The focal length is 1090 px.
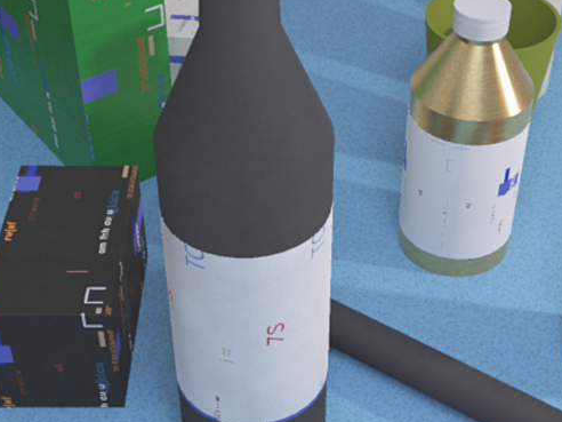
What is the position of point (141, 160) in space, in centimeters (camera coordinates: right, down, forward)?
(-9.2, -3.3, 72.0)

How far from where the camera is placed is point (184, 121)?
43.0 centimetres

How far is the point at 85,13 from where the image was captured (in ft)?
2.075

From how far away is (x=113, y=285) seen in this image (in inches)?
21.75

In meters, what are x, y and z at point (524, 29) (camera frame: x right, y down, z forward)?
(0.161, -0.120, 0.719)

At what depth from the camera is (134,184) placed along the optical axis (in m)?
0.616

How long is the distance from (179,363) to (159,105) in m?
0.231

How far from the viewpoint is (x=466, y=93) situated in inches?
22.98

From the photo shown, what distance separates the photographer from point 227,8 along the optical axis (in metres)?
0.402

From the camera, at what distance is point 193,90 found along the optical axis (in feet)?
1.392

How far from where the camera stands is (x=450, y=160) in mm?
605
